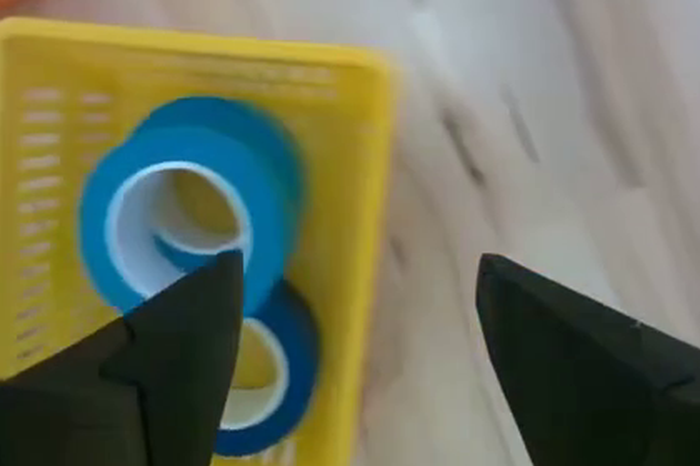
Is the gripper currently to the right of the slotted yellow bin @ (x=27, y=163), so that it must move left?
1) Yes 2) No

1

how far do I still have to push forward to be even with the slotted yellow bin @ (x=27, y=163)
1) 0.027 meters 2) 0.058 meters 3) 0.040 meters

2

